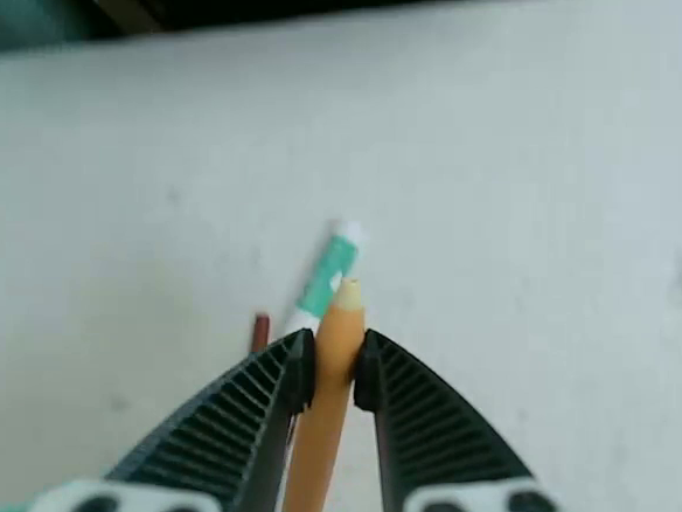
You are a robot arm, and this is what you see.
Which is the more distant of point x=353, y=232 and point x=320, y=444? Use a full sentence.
Between point x=353, y=232 and point x=320, y=444, the more distant from the lens is point x=353, y=232.
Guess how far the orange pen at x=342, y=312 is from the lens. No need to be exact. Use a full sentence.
From the lens, the orange pen at x=342, y=312 is about 133 millimeters away.
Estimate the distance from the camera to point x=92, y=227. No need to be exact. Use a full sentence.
By my estimate, point x=92, y=227 is 379 millimeters from the camera.
